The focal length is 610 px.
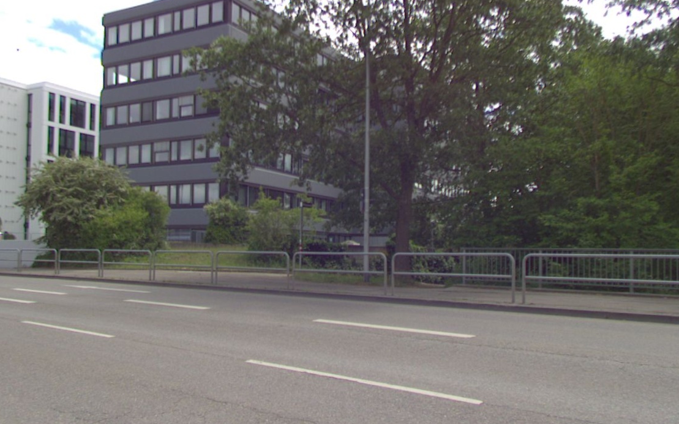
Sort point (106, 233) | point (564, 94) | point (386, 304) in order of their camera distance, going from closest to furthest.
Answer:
point (386, 304)
point (564, 94)
point (106, 233)

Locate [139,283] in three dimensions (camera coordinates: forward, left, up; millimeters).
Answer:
(19824, 6651, -2300)

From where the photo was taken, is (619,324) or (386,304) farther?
(386,304)

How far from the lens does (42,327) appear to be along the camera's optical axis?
10.4 meters

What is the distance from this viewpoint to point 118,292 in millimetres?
16997

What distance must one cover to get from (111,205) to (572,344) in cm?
2616

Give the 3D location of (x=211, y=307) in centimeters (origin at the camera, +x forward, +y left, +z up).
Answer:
(1329, 284, -205)

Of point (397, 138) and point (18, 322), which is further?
point (397, 138)

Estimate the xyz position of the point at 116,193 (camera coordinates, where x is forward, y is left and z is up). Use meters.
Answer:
(30.65, 11.45, 0.92)

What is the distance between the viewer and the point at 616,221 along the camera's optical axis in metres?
17.6

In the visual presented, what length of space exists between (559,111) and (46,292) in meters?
19.0

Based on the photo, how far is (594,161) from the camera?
723 inches

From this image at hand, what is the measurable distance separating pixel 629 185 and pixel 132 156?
145 feet

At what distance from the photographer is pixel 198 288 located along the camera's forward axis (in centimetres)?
1807

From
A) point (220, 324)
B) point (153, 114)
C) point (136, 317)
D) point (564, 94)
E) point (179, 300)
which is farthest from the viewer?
point (153, 114)

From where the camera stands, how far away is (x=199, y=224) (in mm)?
45225

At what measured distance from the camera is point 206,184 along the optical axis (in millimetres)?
45473

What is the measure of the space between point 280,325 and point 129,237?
19.7 m

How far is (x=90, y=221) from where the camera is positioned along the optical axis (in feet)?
93.5

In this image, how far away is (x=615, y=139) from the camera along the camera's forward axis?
1929 cm

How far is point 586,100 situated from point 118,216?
20556 millimetres

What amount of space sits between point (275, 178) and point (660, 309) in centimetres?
4070

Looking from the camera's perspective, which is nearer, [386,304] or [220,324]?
[220,324]
